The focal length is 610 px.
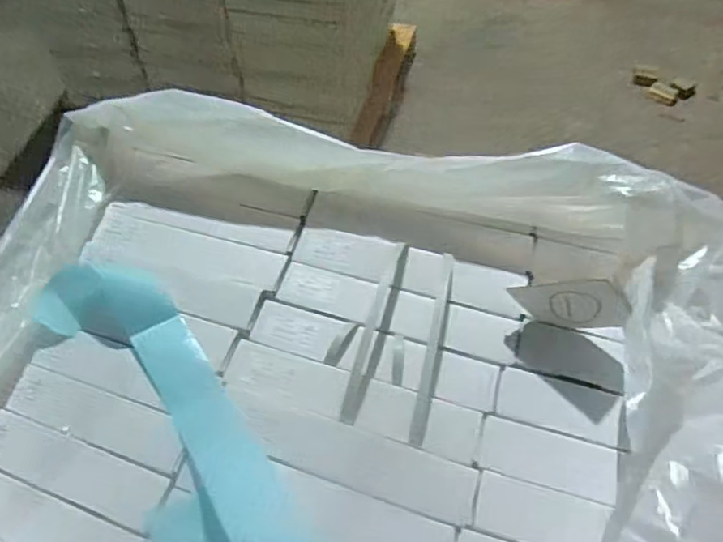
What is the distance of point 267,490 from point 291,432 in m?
0.072

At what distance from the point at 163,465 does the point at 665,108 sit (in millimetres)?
2213

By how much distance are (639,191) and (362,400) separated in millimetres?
419

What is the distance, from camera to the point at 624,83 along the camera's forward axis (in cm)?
229.6

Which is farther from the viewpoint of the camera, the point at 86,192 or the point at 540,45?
the point at 540,45

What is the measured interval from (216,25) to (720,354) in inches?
59.14

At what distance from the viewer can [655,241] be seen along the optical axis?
2.619 feet

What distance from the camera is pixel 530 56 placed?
8.533 feet

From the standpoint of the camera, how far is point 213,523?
65.2 centimetres

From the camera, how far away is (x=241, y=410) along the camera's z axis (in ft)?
2.361

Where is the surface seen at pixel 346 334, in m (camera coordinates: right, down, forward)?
(-0.022, 0.082, 0.779)

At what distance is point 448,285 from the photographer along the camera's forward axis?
0.806m

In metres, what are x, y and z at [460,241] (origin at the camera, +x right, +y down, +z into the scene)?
(0.145, -0.043, 0.924)

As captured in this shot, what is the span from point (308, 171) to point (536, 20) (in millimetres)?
1991

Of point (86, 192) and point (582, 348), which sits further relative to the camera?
point (86, 192)

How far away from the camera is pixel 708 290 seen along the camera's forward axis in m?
0.795

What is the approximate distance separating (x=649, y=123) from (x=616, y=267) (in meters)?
1.665

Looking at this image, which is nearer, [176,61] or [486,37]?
[176,61]

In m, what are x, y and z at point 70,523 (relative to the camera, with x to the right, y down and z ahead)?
(-0.328, 0.284, 0.645)

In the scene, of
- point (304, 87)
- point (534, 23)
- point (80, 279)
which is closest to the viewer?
point (80, 279)

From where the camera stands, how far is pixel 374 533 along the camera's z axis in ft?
2.134

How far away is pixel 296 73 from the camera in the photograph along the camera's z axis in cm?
177.2

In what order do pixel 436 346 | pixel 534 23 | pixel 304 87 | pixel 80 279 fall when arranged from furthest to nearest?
pixel 534 23 → pixel 304 87 → pixel 80 279 → pixel 436 346
